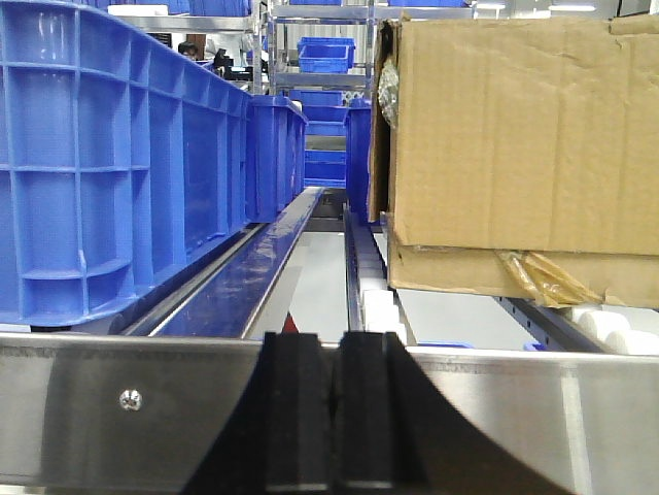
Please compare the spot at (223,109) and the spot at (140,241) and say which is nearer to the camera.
spot at (140,241)
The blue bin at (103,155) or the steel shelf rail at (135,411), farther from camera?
blue bin
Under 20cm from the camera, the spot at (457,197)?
Nope.
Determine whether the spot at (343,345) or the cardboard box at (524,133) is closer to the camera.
spot at (343,345)
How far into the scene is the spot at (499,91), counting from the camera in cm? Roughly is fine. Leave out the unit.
35
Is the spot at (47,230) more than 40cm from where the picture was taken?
Nope.
